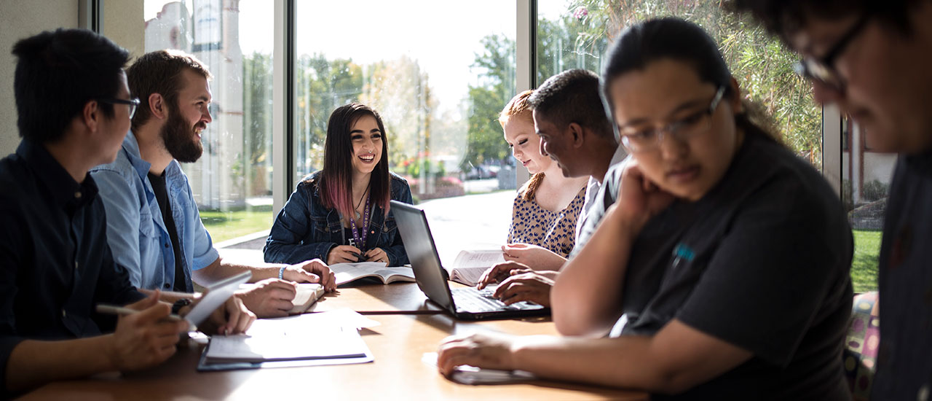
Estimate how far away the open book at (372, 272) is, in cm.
252.9
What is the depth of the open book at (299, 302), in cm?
204.3
